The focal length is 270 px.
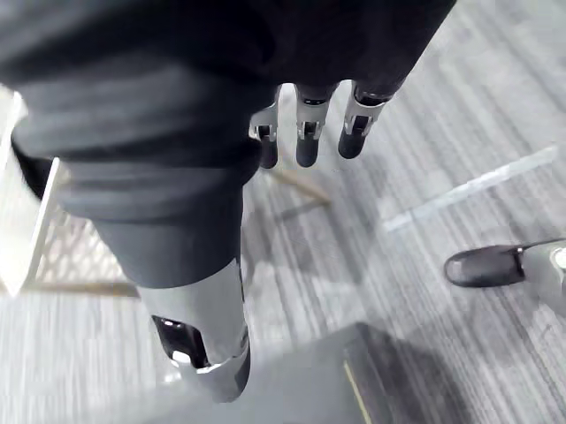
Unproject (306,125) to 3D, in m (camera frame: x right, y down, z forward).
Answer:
(0.017, -0.054, 0.150)

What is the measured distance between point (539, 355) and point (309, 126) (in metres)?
0.565

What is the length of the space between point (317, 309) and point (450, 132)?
1.595 feet

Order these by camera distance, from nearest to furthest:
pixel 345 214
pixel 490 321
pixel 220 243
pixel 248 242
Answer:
pixel 220 243 → pixel 490 321 → pixel 345 214 → pixel 248 242

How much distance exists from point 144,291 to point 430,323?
0.586 m

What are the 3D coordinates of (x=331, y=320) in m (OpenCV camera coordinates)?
(0.127, 0.226, 0.609)

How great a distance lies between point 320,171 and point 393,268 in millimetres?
294

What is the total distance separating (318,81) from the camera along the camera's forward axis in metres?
0.067

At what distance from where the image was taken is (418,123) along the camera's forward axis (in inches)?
23.41

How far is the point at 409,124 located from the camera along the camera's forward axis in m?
0.604

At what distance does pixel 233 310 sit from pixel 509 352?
589 mm

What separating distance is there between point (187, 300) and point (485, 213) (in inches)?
24.17

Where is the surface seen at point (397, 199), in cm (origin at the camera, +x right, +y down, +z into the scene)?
(26.8, -4.9, 58.6)

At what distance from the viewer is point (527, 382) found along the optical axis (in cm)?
42.5

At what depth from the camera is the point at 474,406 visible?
1.485 feet

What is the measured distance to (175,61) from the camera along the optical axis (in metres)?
0.042

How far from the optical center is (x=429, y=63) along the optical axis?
612 mm

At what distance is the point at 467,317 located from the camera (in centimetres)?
48.6

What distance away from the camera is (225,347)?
7.1 cm

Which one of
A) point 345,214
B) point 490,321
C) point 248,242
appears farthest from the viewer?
point 248,242

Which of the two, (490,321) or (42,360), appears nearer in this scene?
(490,321)

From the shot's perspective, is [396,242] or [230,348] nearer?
[230,348]

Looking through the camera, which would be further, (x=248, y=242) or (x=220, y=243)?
(x=248, y=242)
